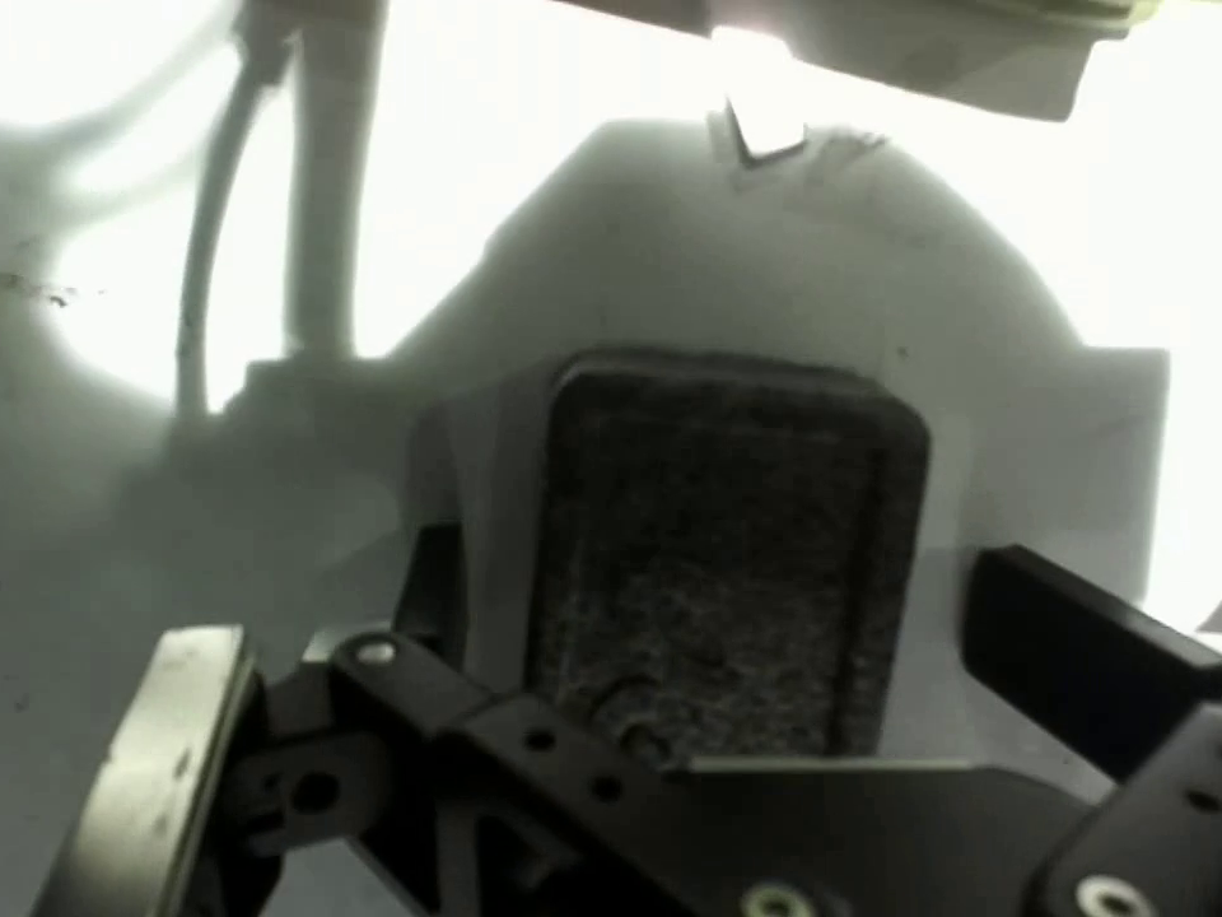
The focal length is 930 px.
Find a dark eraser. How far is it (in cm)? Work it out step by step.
Location: (723, 559)
Opposite edges: (537, 544), (906, 584)
Size in pixels = sqrt((906 - 537)^2 + (584 - 544)^2) = 371 px
Actual size: about 5.7 cm
Depth = focal length * actual size / size in pixels = 930 * 5.7 / 371 = 14.3 cm
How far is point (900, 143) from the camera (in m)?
0.14
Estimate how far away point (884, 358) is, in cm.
14.4
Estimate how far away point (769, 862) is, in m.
0.07
